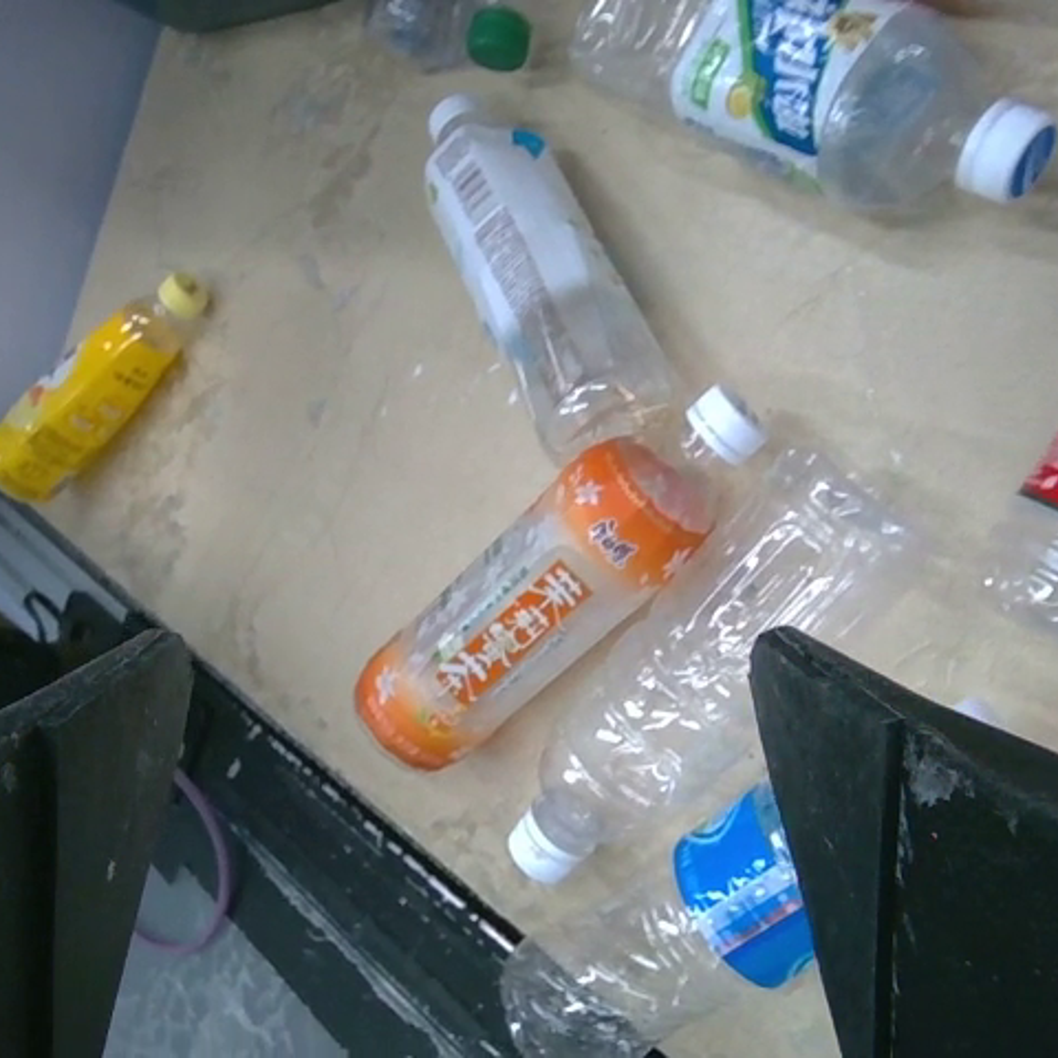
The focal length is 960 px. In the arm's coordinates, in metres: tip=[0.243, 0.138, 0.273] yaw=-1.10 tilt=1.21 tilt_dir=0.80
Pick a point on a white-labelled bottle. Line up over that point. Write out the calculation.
White-labelled bottle: at (554, 303)
Going straight down, the gripper lands at: (937, 687)
Error right in the image ≈ -0.119 m
Error up in the image ≈ 0.161 m
Image right, in the arm's axes = (cos(yaw), sin(yaw)) = (cos(-1.10), sin(-1.10)) = (0.454, -0.891)
Image up, in the arm's axes = (-sin(yaw), cos(yaw)) = (0.891, 0.454)
Move = error right × image right + error up × image up = -0.119 × (0.454, -0.891) + 0.161 × (0.891, 0.454) = (0.089, 0.179) m
Target = tip + move = (0.243, 0.138) + (0.089, 0.179) = (0.332, 0.317) m
Length of the move = √(0.089² + 0.179²) = 0.200 m
Lined up before moving (within 0.02 m)? 0.200 ≥ 0.02, so no
